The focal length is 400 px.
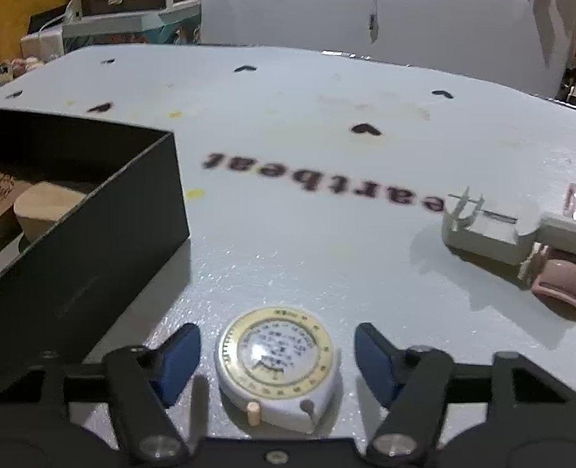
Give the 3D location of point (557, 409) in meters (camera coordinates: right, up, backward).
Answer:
(0.050, -0.032, -0.057)

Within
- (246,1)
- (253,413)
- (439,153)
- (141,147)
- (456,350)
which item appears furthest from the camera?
(246,1)

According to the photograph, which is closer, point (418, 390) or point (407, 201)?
point (418, 390)

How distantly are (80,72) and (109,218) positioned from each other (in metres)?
0.499

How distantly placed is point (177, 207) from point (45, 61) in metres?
1.170

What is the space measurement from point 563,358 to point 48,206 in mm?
305

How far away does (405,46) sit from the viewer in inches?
39.72

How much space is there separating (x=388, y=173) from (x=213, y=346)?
0.622 ft

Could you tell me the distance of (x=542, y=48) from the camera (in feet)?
2.825

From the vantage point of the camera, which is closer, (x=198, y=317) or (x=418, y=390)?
(x=418, y=390)

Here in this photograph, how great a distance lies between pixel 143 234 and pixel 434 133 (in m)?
0.286

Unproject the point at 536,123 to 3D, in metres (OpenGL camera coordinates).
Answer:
(0.297, 0.130, -0.399)

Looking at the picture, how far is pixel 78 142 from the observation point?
22.4 centimetres

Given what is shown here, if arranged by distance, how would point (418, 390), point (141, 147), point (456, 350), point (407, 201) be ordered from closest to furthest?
point (418, 390), point (456, 350), point (141, 147), point (407, 201)

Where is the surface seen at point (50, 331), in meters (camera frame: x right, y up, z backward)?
(-0.097, -0.040, -0.141)

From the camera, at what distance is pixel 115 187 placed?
0.160 metres

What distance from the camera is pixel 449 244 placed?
0.231 metres

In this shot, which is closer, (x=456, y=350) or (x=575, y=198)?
(x=456, y=350)

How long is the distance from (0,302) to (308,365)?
11.9cm

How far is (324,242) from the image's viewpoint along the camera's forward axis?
0.771 ft

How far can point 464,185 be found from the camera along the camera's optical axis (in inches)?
11.31

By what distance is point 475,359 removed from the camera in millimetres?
170

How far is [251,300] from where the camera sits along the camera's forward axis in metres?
0.199
